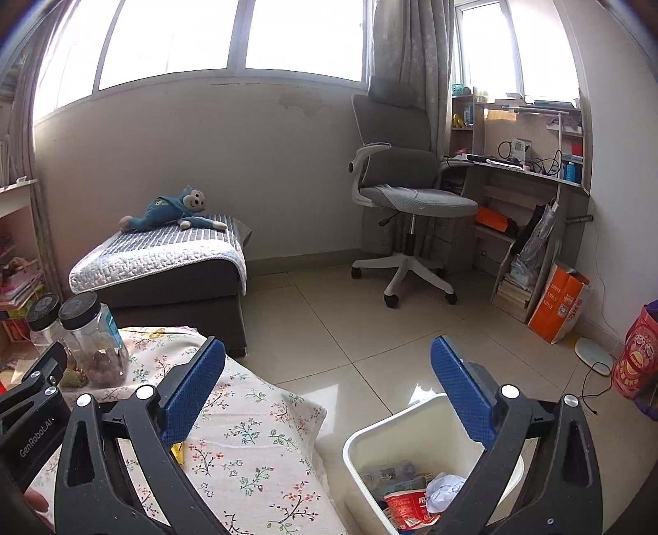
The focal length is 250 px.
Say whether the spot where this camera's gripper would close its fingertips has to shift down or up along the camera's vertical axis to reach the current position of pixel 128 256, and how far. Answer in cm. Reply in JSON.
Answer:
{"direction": "up", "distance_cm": 7.3}

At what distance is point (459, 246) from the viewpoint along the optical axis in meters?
1.418

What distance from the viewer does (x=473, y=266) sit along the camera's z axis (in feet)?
5.157

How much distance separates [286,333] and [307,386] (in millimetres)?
269

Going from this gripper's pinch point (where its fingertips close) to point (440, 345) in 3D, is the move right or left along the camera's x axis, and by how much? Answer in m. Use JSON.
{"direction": "right", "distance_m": 0.048}

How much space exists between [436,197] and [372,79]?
30.59 inches

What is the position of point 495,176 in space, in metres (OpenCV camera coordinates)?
(1.042, -0.580, 1.272)

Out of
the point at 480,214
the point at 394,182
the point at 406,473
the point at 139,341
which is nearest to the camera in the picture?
the point at 406,473

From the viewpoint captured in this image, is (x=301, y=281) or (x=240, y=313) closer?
(x=240, y=313)

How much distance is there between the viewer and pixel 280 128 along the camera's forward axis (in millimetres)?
1107

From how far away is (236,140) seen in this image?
1.046 meters

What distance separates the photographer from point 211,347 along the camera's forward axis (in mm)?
97

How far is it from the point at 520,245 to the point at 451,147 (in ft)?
3.053

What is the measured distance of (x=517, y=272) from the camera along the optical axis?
3.293ft

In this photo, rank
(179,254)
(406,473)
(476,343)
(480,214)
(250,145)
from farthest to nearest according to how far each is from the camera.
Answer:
(480,214) → (250,145) → (476,343) → (179,254) → (406,473)

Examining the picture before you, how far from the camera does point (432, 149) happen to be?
4.183 ft

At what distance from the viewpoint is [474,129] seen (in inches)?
51.19

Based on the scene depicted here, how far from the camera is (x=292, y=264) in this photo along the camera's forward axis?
4.644ft

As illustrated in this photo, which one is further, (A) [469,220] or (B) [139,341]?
(A) [469,220]

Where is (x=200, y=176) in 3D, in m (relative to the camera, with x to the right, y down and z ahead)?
(-0.612, -0.438, 1.040)

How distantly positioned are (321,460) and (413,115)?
159.1 cm

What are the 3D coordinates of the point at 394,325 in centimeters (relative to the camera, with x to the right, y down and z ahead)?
(26.2, 22.7, 99.0)

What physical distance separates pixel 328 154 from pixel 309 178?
0.169 m

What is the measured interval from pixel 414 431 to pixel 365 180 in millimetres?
1096

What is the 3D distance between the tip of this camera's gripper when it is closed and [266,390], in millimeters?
312

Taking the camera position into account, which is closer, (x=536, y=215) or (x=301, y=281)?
(x=536, y=215)

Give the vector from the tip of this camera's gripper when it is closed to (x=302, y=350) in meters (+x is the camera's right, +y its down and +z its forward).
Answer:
(-0.095, 0.243, 0.711)
